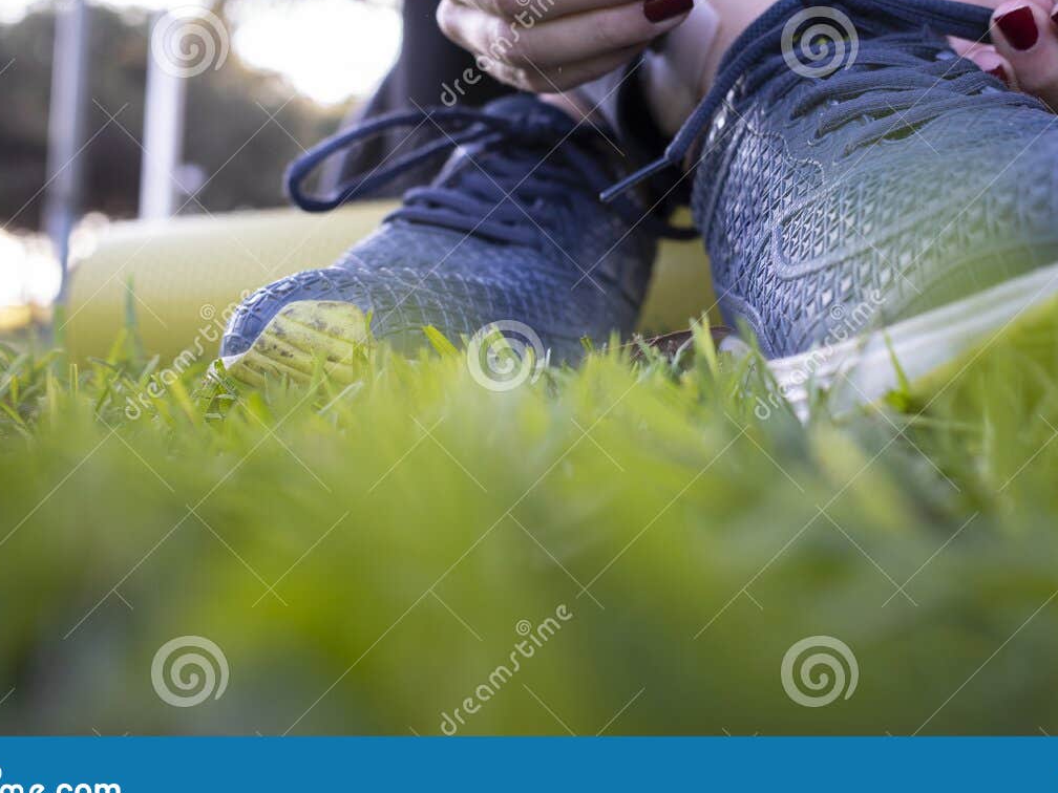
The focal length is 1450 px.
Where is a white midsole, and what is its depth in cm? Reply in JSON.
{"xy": [921, 338], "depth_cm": 50.3}
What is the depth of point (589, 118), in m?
0.803
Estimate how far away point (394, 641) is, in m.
0.359
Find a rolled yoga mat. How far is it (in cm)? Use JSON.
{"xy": [262, 252], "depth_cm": 107.0}
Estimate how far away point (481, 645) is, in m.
0.357
